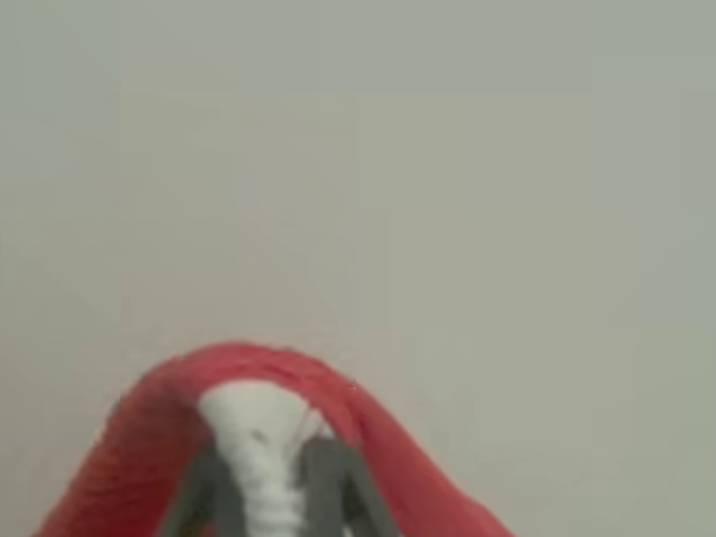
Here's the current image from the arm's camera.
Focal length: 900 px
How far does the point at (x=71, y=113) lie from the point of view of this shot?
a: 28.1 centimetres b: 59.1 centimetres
a
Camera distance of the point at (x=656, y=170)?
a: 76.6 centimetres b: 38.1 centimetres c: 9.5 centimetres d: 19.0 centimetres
b
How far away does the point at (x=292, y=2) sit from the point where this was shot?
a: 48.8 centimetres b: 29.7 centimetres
b
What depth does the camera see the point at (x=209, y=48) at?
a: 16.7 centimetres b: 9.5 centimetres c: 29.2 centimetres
c
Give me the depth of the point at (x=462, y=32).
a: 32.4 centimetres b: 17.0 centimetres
a
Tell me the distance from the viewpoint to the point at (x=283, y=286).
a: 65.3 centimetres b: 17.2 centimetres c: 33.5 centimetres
c
